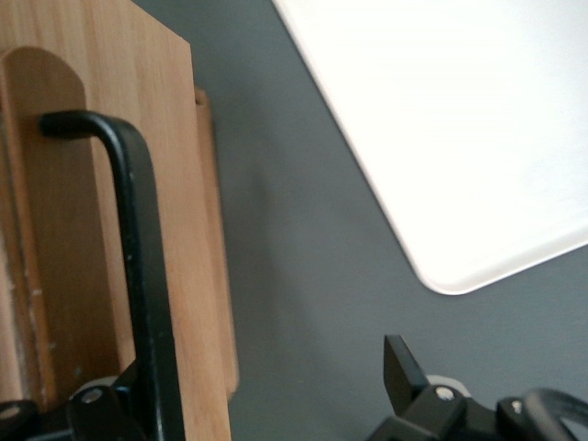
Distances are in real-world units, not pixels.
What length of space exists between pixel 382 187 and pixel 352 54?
0.449ft

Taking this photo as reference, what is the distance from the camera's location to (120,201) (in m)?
0.104

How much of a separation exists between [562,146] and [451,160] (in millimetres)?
95

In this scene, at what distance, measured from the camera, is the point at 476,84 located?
33.0 cm

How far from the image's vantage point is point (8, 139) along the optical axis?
4.21 inches

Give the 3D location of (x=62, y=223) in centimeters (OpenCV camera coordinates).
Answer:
(-8.2, 0.1, 12.1)

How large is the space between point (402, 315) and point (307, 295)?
104 mm

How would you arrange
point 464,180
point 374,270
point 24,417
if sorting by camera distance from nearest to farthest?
point 24,417 < point 464,180 < point 374,270

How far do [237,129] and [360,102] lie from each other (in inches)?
5.35

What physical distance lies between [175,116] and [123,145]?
0.103m

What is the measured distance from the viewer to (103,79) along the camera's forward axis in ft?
0.485

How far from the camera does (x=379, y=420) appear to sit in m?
0.392

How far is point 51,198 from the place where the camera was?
0.118m

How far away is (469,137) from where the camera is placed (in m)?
0.336

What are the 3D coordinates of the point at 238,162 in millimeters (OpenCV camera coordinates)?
(-67, -66, 396)

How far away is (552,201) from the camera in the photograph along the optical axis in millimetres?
326

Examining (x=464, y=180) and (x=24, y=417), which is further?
(x=464, y=180)

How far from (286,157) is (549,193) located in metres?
0.257

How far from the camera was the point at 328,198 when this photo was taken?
0.376 metres

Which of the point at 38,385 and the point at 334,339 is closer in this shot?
the point at 38,385

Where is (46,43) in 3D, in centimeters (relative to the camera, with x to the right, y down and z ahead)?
(-9.0, -6.3, 12.5)

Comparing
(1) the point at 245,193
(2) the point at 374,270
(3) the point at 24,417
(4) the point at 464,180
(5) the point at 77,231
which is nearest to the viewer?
(3) the point at 24,417

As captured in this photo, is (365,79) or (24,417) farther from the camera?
(365,79)
